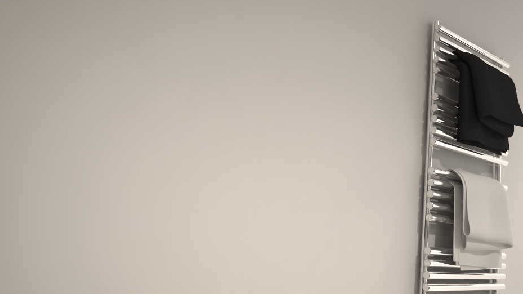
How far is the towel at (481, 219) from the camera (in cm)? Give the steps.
Edge pixels: (478, 174), (481, 268)
Real size ≈ 30.1 cm
Size in pixels = √((481 - 478)² + (268 - 174)²) = 94 px
Focal length ≈ 500 px
Depth = focal length × real size / size in pixels = 500 × 30.1 / 94 = 160.1 cm
